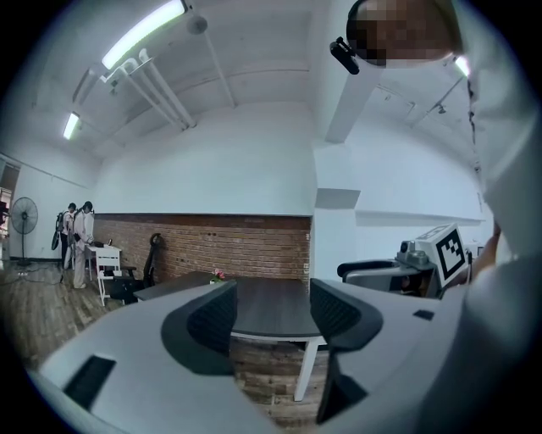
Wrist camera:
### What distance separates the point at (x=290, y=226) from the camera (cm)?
133.8cm.

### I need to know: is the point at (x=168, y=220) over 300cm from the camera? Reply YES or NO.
NO.

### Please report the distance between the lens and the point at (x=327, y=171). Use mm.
1034mm.

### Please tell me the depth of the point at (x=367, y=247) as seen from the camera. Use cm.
122.6cm.

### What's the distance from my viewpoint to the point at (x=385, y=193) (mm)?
1132mm.

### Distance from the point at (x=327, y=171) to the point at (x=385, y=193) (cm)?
79.8cm.

